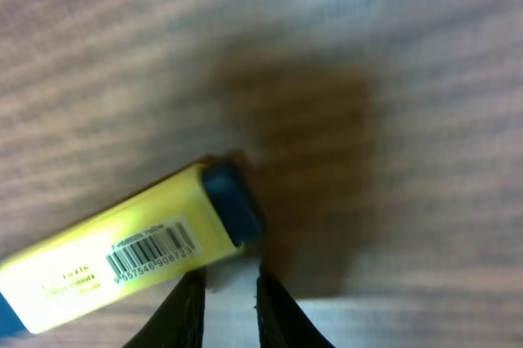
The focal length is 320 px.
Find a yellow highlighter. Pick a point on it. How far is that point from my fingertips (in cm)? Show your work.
Where the fingertips would meet: at (232, 287), depth ~ 9.5 cm
Yellow highlighter: at (183, 225), depth ~ 8.6 cm
Ahead = object depth - fingertip depth = 8.6 - 9.5 = -0.9 cm
Right of the fingertips ~ -1.3 cm
Down from the fingertips ~ -2.0 cm
Total distance = sqrt(ahead**2 + right**2 + down**2) = sqrt((-0.9)**2 + (-1.3)**2 + (-2.0)**2) = 2.5 cm
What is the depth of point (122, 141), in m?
0.094
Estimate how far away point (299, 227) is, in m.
0.091
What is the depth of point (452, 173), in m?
0.080
